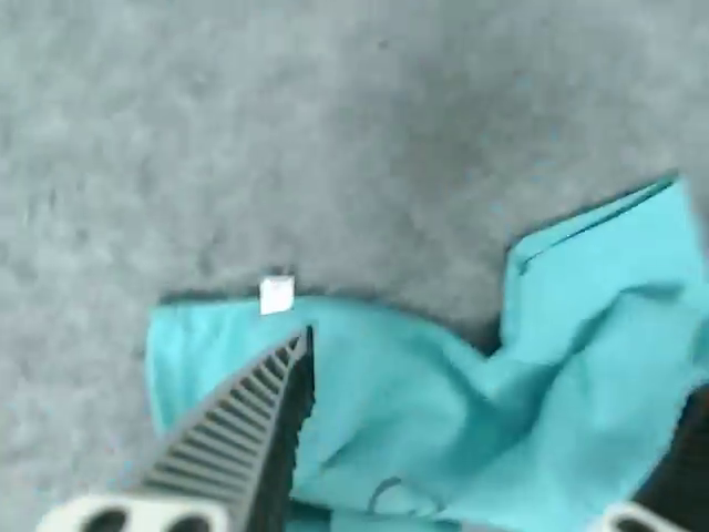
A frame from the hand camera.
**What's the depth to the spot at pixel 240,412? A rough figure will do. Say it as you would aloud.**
ninety-nine millimetres

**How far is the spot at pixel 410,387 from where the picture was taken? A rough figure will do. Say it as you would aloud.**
two hundred fifteen millimetres

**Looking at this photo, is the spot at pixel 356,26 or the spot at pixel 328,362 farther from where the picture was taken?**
the spot at pixel 328,362

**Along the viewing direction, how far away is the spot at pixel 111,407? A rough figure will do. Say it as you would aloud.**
two hundred twenty-seven millimetres

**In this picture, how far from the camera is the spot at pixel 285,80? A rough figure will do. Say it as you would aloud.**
one hundred eighty-five millimetres

